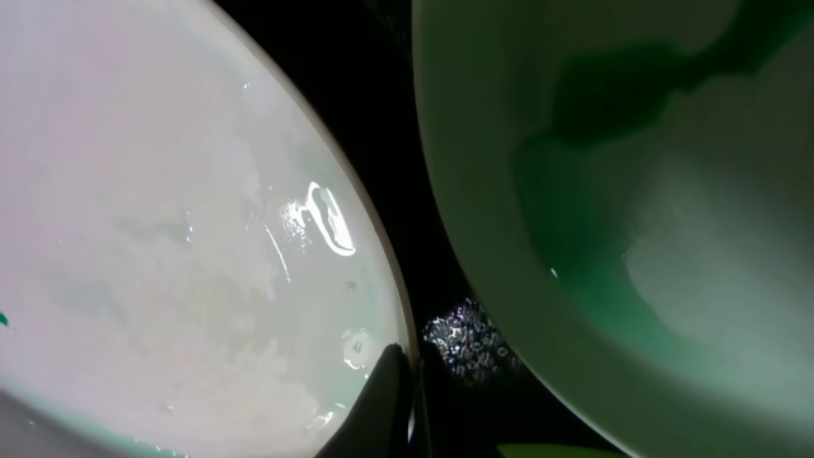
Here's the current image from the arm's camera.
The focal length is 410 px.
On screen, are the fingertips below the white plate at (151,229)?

yes

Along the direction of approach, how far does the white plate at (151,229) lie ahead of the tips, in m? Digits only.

0.024

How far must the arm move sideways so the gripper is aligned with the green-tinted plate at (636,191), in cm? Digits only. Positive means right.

4.4

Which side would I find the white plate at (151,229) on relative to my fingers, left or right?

left

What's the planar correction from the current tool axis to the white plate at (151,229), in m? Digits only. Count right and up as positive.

[-0.065, 0.027]

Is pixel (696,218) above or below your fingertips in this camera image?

above

